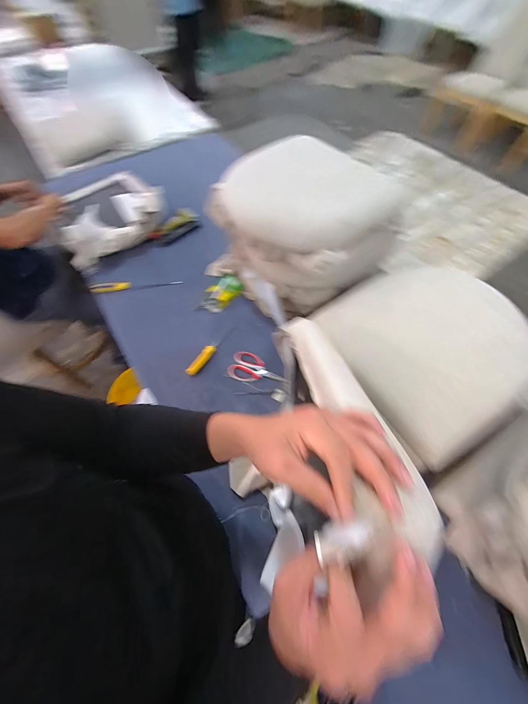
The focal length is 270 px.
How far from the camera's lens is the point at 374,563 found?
209 millimetres

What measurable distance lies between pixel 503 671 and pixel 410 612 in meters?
0.604

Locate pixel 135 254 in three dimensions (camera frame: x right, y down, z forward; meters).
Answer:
(-0.540, -0.407, 1.133)

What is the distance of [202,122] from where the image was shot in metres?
1.915

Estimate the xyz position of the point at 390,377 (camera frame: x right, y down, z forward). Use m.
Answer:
(0.316, 0.063, 0.674)

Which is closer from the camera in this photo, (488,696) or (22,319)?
(488,696)

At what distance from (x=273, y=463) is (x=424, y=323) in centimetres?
63.2

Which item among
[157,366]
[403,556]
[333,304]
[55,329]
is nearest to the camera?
[403,556]

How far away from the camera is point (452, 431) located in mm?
588

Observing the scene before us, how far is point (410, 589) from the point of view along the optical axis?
190mm

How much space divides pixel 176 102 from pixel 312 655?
9.073 feet

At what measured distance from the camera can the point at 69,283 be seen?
117.4 cm

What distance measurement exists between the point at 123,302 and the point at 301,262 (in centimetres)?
69.4

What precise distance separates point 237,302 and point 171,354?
29.6 centimetres

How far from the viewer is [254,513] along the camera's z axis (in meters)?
0.674

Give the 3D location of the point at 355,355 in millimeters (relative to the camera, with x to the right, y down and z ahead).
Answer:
(239, 10, 706)

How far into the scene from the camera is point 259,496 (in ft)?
2.248

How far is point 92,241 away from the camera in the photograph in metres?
1.062

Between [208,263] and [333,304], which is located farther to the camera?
[208,263]

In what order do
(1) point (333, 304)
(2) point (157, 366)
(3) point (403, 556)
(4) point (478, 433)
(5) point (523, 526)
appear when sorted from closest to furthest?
(3) point (403, 556), (5) point (523, 526), (4) point (478, 433), (1) point (333, 304), (2) point (157, 366)

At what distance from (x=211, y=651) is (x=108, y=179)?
5.568 feet

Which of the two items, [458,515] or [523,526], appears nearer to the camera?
[523,526]

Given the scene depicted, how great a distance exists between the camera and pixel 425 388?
2.121ft
